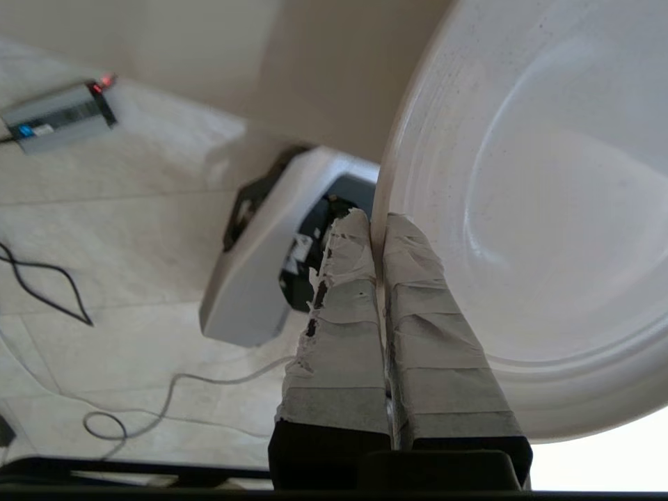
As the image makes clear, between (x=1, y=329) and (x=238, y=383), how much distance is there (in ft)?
2.277

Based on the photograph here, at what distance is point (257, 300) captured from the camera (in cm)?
100.9

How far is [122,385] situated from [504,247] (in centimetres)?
151.5

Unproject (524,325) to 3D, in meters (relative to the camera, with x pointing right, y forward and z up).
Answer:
(0.082, 0.193, -0.032)

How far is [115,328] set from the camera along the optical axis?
4.317 feet

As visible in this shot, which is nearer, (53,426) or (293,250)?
(293,250)

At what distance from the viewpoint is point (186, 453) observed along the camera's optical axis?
1614 millimetres

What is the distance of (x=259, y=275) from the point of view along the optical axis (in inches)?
38.33

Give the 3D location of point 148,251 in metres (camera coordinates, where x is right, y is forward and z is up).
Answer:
(-0.487, 1.193, -0.002)

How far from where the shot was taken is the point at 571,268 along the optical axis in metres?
0.193

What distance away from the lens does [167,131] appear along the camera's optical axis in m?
1.040

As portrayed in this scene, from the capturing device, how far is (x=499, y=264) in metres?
0.185

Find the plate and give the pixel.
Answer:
[587,194]

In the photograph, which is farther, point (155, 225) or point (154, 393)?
point (154, 393)

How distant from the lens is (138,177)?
109.0cm

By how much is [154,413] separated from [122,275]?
0.554 m

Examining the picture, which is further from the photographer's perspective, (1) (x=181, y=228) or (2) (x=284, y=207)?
(1) (x=181, y=228)

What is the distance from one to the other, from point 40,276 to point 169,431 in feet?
2.257
